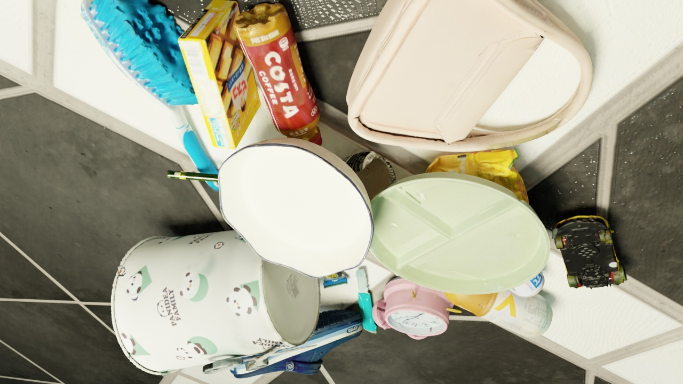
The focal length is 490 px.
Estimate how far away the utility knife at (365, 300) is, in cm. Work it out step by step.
Edge pixels: (359, 267), (370, 332)
True size across the view ~ 12.1 cm
Size in pixels = sqrt((370 - 359)**2 + (332 - 267)**2) = 66 px
Distance = focal length * true size / size in pixels = 490 * 12.1 / 66 = 89.8 cm
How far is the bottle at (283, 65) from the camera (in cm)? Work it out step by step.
Edge pixels: (262, 2), (308, 141)
True size across the view ~ 16.5 cm
Size in pixels = sqrt((308 - 262)**2 + (141 - 2)**2) = 146 px
Distance = focal length * true size / size in pixels = 490 * 16.5 / 146 = 55.4 cm
